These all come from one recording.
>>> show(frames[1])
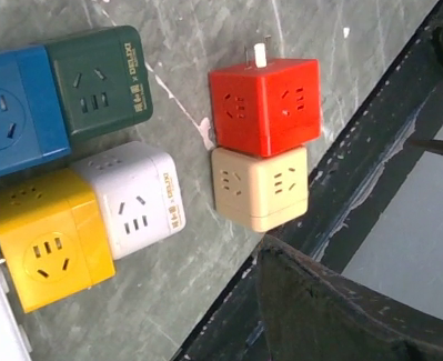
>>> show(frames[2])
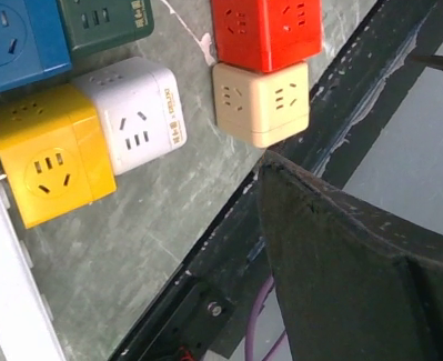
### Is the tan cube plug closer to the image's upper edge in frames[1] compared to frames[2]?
no

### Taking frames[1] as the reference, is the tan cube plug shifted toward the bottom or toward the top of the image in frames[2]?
toward the top

